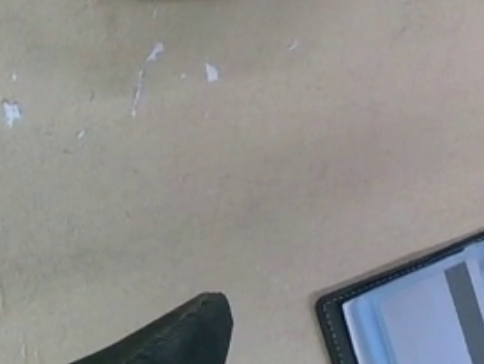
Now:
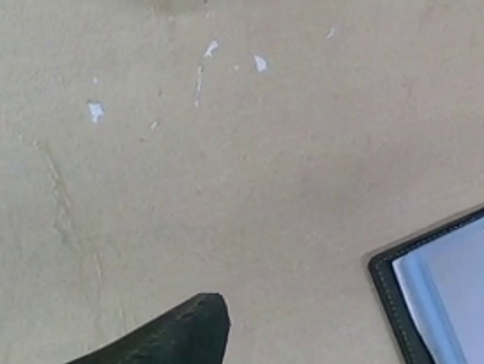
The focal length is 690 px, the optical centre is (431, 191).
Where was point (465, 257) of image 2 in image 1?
[421, 301]
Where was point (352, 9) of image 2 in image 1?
[318, 21]
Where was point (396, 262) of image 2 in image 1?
[346, 304]
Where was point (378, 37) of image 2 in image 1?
[345, 55]
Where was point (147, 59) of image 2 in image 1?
[79, 57]
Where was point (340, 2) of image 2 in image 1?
[305, 12]
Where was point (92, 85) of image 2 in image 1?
[10, 83]
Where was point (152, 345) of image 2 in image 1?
on the gripper
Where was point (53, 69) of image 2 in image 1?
out of view
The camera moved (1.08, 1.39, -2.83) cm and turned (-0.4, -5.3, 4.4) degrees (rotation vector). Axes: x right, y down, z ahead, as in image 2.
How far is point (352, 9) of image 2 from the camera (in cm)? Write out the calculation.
Match in image 1: (318, 21)
Lens distortion: small
Without the rotation = (318, 21) rotated by (0.4, 5.3, -4.4) degrees = (370, 25)
Shift in x = 370 − 352 = 18 px
Pixels from centre = 370 − 431 = -61 px
Depth = (focal length × move right − pixels from centre × move ahead) ÷ shift = (690 × 1.08 − (-61) × (-2.83)) ÷ 18 = (745.2 − 172.63) ÷ 18 = 572.57 ÷ 18 = 31.8 cm
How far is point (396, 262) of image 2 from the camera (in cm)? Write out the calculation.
Match in image 1: (346, 304)
Lens distortion: small
Without the rotation = (346, 304) rotated by (0.4, 5.3, -4.4) degrees = (419, 302)
Shift in y = 302 − 262 = 40 px
Pixels from centre = 302 − 191 = 111 px
Depth = (focal length × move down − pixels from centre × move ahead) ÷ shift = (690 × 1.39 − 111 × (-2.83)) ÷ 40 = (959.1 − (-314.13)) ÷ 40 = 1273.23 ÷ 40 = 31.8 cm
